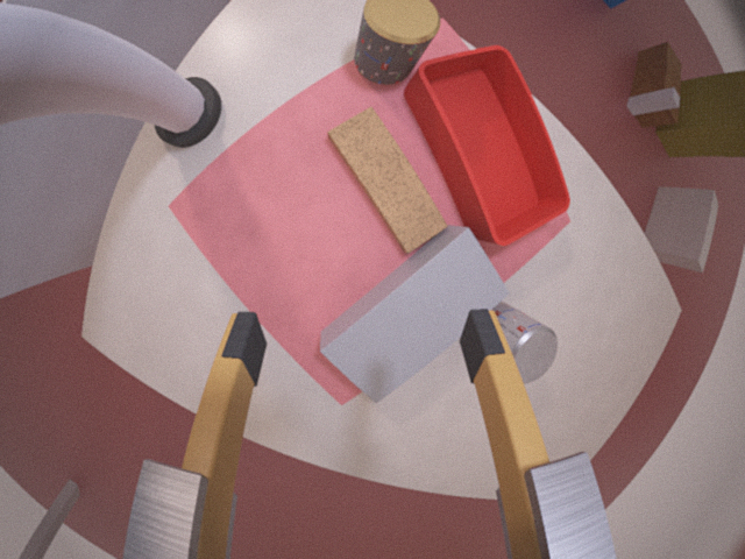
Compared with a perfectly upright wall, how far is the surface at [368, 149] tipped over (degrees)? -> Roughly 90 deg.
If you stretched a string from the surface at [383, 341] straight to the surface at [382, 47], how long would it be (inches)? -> Roughly 11.9 in.
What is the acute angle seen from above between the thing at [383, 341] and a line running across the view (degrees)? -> Roughly 39 deg.
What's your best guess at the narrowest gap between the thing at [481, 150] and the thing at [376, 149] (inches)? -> Roughly 1.1 in.
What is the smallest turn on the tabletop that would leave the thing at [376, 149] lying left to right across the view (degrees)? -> Roughly 57 deg.
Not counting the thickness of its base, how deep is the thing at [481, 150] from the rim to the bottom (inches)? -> Roughly 2.4 in.
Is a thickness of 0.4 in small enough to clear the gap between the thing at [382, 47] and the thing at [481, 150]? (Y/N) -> N.
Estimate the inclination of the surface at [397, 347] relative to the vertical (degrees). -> Roughly 90 deg.
